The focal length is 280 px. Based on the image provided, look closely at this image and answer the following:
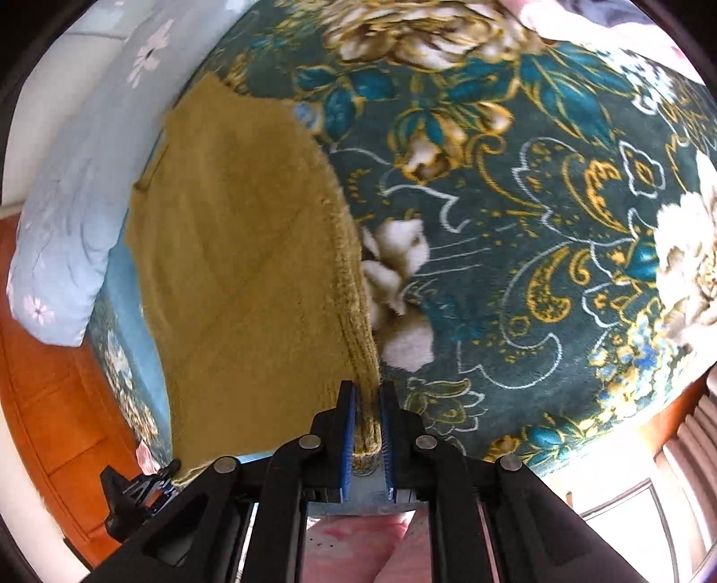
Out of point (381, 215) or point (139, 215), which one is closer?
point (381, 215)

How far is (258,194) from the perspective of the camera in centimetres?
19.4

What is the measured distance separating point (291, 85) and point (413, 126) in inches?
5.16

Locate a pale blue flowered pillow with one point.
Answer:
(76,193)

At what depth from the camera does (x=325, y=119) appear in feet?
0.633

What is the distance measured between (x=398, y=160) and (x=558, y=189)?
0.120m

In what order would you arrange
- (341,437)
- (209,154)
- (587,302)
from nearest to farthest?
(341,437), (587,302), (209,154)

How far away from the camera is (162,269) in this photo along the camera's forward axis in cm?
24.7

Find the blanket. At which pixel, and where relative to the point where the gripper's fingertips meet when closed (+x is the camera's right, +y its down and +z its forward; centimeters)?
(538, 224), offset (12.2, -9.5, 2.8)

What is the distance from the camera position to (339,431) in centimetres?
8.3

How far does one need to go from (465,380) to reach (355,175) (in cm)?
18.5

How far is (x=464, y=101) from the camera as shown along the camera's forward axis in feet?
0.495

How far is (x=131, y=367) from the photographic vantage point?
19.12 inches

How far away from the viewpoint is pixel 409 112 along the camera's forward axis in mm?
169

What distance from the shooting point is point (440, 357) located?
210 millimetres

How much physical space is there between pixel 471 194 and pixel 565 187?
0.073 m

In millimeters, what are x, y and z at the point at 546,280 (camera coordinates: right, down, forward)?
(132, -20, 165)

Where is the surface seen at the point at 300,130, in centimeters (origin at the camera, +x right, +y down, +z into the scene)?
(-4.8, -14.3, 18.5)

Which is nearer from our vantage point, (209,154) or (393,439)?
(393,439)
